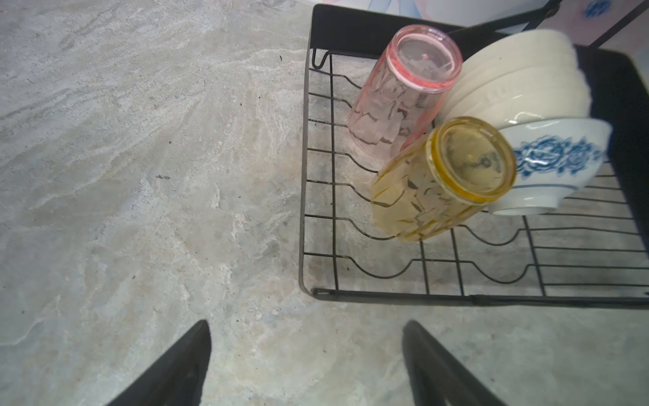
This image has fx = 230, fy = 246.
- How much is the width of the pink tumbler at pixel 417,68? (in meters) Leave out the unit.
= 0.07
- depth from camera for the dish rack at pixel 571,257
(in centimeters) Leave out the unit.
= 27
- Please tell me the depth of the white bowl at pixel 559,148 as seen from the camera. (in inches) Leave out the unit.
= 7
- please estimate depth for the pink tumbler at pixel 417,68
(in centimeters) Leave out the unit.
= 18
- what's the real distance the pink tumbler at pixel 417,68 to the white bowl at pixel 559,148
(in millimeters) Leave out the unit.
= 122
